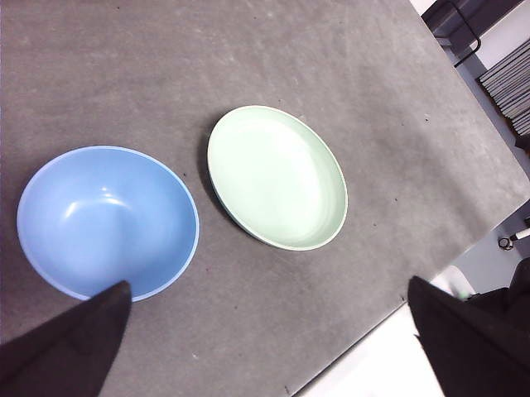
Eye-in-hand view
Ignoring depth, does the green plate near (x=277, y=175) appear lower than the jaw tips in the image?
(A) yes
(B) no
B
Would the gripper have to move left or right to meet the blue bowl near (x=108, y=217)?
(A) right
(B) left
B
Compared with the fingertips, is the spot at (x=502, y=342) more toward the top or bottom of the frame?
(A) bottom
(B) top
A
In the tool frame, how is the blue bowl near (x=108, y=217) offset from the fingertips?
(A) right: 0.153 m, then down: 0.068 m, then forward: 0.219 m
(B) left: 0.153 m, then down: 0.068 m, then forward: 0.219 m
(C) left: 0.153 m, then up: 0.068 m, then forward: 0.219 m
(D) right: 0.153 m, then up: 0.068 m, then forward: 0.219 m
B
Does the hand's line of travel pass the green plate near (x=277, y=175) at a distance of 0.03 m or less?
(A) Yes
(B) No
B
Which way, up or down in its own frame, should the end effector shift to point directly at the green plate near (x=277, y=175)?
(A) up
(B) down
B
